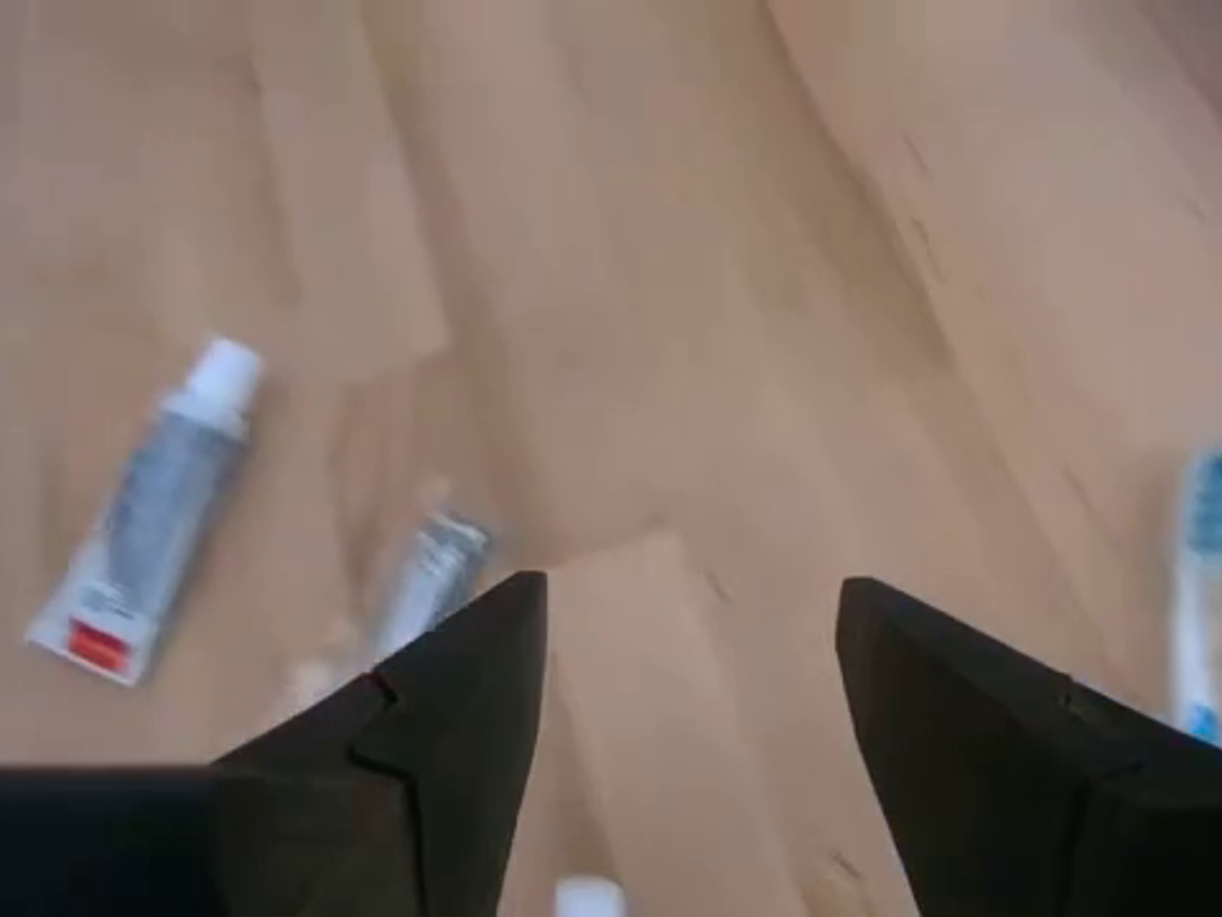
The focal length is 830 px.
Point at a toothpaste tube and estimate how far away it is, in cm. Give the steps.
Position in the image: (98, 625)
Edges: (80, 663), (240, 344)
Size in pixels = √((240 − 80)² + (663 − 344)²) = 357 px
Real size ≈ 10.1 cm
Distance from the camera = focal length × real size ÷ size in pixels = 830 × 10.1 ÷ 357 = 23.5 cm
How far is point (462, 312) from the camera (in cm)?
26.3
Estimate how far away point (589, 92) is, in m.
0.289
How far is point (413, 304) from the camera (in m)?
0.266
